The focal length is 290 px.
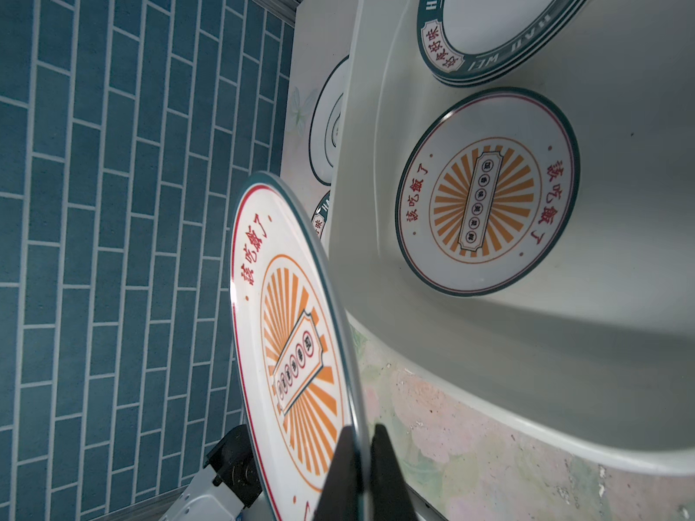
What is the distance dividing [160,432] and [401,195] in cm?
66.6

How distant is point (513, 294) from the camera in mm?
250

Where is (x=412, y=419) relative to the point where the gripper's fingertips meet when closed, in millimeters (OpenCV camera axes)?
(73, 120, 241)

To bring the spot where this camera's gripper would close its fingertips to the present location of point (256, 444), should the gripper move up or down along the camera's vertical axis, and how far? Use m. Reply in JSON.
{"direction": "down", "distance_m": 0.061}

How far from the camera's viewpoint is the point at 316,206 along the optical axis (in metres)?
0.526

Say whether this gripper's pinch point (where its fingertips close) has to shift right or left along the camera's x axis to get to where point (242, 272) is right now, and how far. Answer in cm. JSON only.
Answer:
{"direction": "left", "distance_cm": 7.1}

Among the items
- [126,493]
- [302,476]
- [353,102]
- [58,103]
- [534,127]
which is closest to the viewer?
[302,476]

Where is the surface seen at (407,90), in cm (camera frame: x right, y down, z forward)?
(7.1, -18.4, 34.4)

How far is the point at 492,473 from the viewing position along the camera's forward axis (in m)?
0.258

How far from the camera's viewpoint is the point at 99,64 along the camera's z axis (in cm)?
50.8

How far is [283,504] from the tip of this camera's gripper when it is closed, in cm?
11.2

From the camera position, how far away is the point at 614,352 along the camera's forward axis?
19.3 cm

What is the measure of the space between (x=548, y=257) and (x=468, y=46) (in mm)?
205

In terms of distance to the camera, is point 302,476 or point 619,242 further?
point 619,242

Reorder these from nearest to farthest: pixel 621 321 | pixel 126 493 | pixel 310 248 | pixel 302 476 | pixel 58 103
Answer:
pixel 310 248 → pixel 302 476 → pixel 621 321 → pixel 58 103 → pixel 126 493

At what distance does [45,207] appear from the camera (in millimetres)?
484

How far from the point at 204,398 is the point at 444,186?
66.2 centimetres

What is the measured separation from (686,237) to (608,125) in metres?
0.089

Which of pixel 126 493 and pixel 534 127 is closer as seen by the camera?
pixel 534 127

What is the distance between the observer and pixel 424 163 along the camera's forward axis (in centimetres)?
31.7

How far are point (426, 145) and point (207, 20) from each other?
554 mm

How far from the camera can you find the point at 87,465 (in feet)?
1.780

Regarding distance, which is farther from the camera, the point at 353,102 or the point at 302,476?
the point at 353,102

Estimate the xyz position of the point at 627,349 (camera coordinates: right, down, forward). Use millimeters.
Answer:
(192, 56, 189)

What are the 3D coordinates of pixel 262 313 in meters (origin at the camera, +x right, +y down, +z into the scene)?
(-0.052, 0.031, 0.182)

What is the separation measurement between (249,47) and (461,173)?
591 millimetres

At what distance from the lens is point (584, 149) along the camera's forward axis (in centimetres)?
21.9
